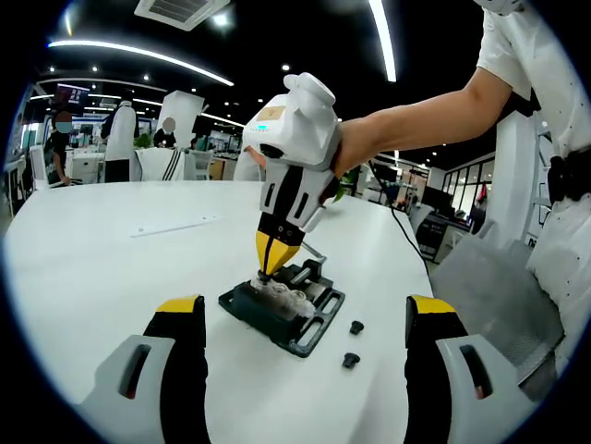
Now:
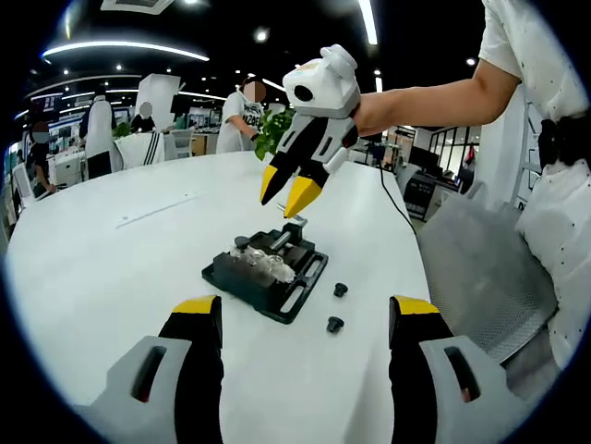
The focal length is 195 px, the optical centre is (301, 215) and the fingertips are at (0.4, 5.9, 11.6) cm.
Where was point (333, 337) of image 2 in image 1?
[348, 372]
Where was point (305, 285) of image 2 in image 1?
[322, 321]
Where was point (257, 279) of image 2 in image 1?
[278, 312]
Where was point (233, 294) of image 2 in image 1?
[250, 324]
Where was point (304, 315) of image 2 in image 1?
[320, 350]
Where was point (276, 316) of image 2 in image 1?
[293, 349]
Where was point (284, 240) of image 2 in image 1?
[304, 276]
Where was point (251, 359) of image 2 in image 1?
[267, 388]
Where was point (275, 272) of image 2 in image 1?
[297, 306]
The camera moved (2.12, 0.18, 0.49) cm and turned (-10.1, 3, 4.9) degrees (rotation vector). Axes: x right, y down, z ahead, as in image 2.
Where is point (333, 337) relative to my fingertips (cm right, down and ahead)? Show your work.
In image 1: (348, 372)
Lens distortion: too large to triangulate
Depth ≈ 19.1 cm
Right of the camera ≈ 3.6 cm
Down from the camera ≈ 14.0 cm
From the fingertips = (right, down, depth) - fingertips = (3.6, 14.0, 19.1) - (0.4, 5.9, 11.6) = (3.2, 8.1, 7.5) cm
If I closed now, would that point be between the fingertips? no
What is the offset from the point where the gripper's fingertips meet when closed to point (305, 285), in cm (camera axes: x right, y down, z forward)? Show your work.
In image 1: (322, 321)
Lens distortion: too large to triangulate
Depth ≈ 25.8 cm
Right of the camera ≈ 0.5 cm
Down from the camera ≈ 9.6 cm
From the fingertips = (right, down, depth) - fingertips = (0.5, 9.6, 25.8) - (0.4, 5.9, 11.6) = (0.1, 3.7, 14.2) cm
If I closed now, would that point be between the fingertips? no
